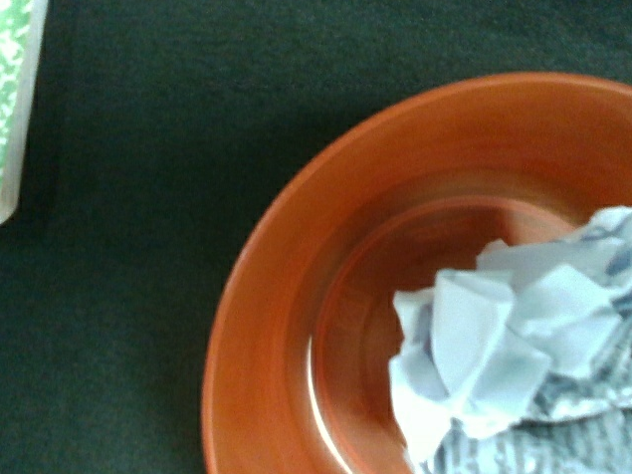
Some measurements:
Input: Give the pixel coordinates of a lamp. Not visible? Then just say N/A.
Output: N/A
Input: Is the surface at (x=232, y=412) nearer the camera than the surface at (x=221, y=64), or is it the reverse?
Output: the surface at (x=232, y=412)
